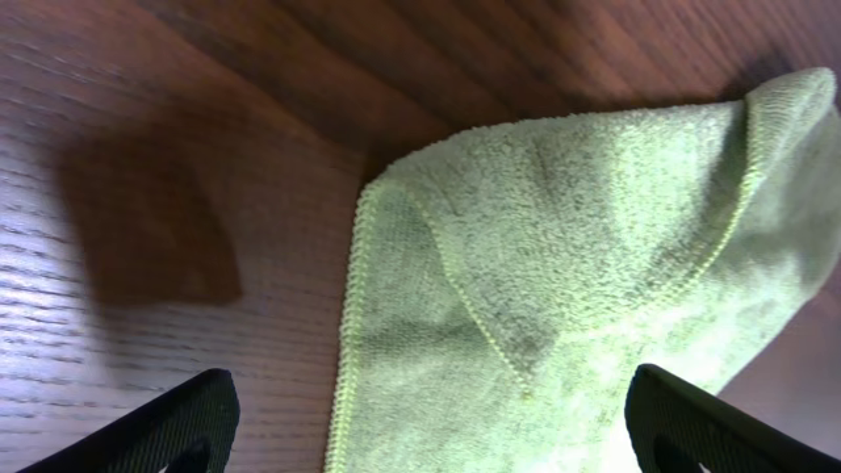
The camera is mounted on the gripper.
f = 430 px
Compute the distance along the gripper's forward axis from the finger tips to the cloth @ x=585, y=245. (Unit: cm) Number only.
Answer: 7.5
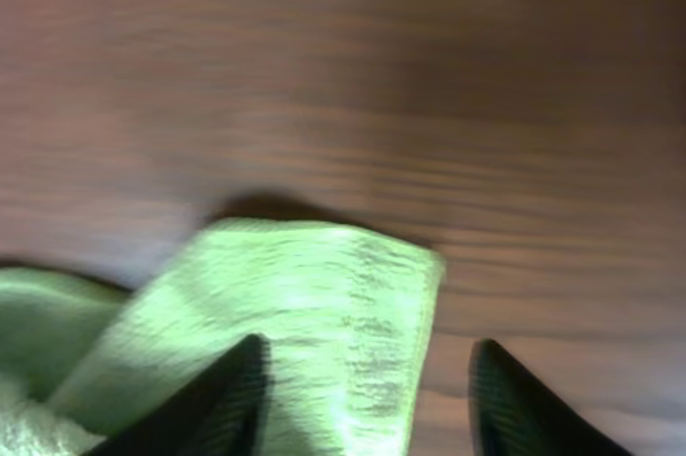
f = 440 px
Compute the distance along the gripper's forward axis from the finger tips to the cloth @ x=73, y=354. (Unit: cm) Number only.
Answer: 4.6
